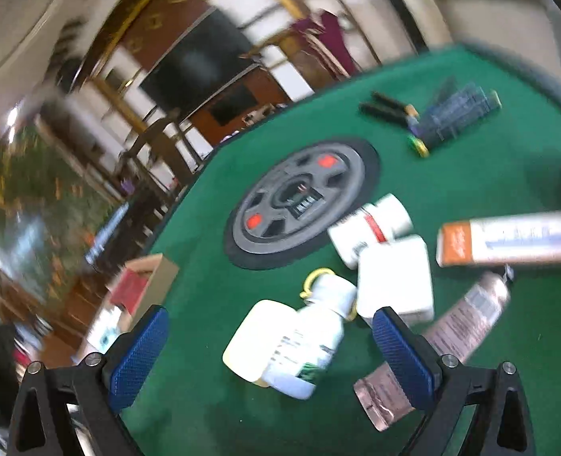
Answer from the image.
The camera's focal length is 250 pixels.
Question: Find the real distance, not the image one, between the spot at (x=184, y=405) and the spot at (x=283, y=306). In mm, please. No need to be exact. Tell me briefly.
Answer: 143 millimeters

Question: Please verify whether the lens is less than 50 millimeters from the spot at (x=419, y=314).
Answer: Nope

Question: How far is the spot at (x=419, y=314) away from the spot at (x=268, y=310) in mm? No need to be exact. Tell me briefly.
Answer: Approximately 105 millimeters.

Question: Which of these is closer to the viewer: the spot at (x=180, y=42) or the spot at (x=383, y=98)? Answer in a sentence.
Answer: The spot at (x=383, y=98) is nearer the lens.

